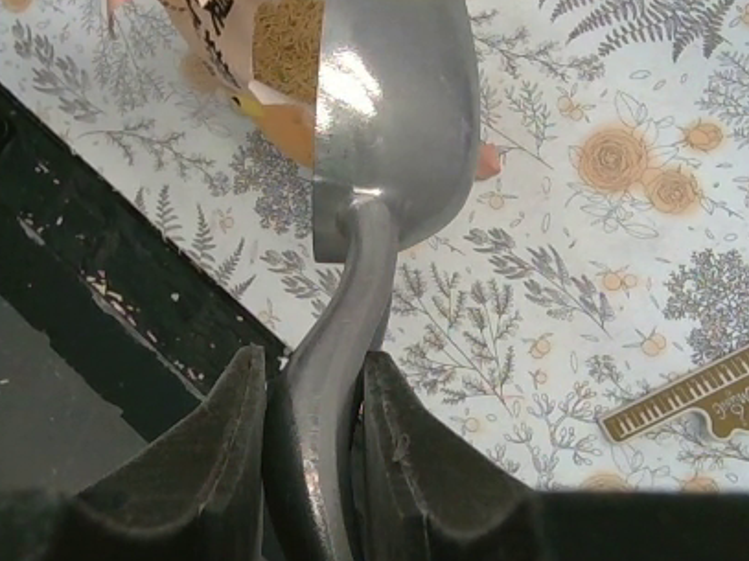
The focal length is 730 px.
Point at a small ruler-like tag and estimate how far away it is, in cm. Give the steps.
Position in the image: (722, 376)
Edges: (713, 363), (747, 430)
Apparent size = √((747 - 713)² + (430 - 363)²) = 75 px
Actual size ≈ 4.3 cm
Depth = focal length × actual size / apparent size = 730 × 4.3 / 75 = 41.9 cm
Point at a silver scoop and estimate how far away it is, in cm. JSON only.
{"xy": [391, 80], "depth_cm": 16.5}
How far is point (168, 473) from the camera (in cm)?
8.3
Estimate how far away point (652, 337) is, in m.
0.455
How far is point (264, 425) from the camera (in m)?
0.100
